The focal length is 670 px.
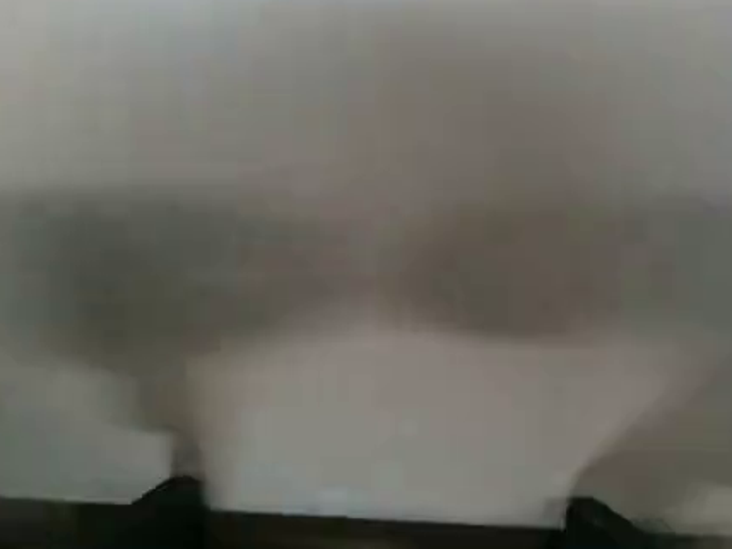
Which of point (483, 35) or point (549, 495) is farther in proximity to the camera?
point (549, 495)

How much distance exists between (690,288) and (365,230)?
0.195 feet

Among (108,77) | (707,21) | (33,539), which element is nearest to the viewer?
(707,21)

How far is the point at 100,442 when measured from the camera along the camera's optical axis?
0.14m

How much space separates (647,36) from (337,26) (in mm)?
52

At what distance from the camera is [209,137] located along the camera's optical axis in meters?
0.12

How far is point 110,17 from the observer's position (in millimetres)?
119

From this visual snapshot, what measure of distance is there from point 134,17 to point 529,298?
0.09 meters

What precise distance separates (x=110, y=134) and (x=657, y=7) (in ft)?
0.32

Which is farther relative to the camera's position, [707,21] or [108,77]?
[108,77]

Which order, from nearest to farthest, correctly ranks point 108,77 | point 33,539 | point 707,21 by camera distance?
point 707,21, point 108,77, point 33,539

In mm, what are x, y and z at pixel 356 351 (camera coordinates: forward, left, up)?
(128, 2, -15)

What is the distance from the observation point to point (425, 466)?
0.13 m

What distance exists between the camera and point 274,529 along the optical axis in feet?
0.46

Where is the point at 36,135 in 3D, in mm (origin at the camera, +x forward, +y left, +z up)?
(128, 61, 26)

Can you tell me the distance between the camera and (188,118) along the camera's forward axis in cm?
12.2

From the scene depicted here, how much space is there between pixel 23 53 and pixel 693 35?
117 mm

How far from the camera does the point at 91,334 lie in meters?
0.14

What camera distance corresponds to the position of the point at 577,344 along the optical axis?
0.393 feet

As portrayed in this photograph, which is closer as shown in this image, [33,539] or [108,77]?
[108,77]

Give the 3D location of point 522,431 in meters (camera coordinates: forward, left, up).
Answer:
(0.126, -0.030, -0.030)

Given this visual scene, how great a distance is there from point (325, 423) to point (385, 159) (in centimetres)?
5.3

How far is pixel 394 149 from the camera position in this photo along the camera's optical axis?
0.11 metres
